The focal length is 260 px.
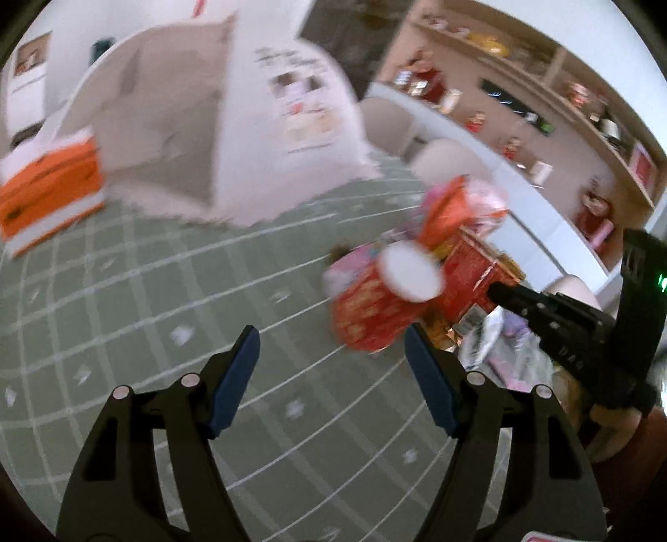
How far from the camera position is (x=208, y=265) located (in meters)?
0.224

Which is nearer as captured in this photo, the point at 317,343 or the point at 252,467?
the point at 252,467

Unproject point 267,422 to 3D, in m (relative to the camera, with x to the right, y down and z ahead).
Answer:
(-0.046, 0.114, 0.156)

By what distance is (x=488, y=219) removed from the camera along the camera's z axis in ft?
0.957

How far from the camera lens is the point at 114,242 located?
0.193 m

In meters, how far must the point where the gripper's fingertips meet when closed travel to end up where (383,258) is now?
0.069

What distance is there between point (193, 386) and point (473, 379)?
0.288 feet

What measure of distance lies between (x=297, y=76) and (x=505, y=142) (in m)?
1.364

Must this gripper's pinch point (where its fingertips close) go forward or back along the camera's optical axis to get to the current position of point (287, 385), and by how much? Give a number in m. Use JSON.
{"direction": "forward", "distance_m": 0.052}

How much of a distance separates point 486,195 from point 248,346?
11.48 inches

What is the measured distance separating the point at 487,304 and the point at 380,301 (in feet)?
0.355

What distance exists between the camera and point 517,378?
0.276 meters

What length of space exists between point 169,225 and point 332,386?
0.757 feet

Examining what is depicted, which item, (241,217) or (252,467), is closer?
(252,467)

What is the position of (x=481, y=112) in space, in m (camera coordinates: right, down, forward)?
(0.862, -0.876, 1.088)

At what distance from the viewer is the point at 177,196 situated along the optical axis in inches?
10.04

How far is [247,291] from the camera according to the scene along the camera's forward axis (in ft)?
0.741

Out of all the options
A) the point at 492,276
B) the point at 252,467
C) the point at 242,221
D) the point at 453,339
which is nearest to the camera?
the point at 252,467

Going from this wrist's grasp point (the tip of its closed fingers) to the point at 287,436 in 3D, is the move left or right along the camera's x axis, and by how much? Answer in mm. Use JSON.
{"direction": "left", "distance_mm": 31}

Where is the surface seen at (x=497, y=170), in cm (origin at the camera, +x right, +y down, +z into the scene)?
(79.8, -45.6, 97.7)

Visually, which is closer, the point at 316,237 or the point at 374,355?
the point at 374,355

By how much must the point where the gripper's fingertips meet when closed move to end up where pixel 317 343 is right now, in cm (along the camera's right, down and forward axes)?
(-1.2, 3.4, 8.7)

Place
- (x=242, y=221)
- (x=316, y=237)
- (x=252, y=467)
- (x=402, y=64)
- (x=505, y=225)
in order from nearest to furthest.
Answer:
(x=252, y=467), (x=242, y=221), (x=316, y=237), (x=505, y=225), (x=402, y=64)

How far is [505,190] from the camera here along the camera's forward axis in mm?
984

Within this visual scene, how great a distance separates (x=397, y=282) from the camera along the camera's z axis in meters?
0.165

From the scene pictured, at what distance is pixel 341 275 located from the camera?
264mm

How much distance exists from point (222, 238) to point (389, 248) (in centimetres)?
17.0
